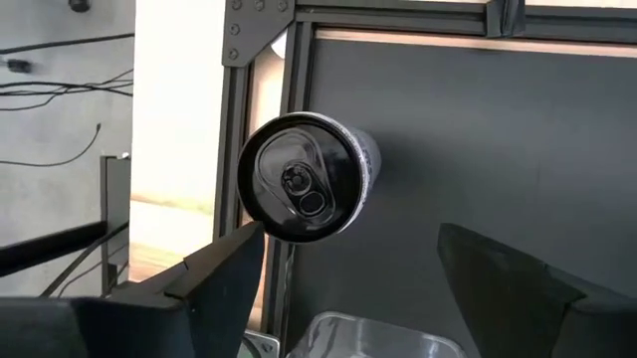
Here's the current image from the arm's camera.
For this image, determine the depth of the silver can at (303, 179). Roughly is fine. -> ~13 cm.
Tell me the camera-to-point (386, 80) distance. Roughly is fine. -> ~27 cm.
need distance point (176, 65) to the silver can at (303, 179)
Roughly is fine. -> ~25 cm.
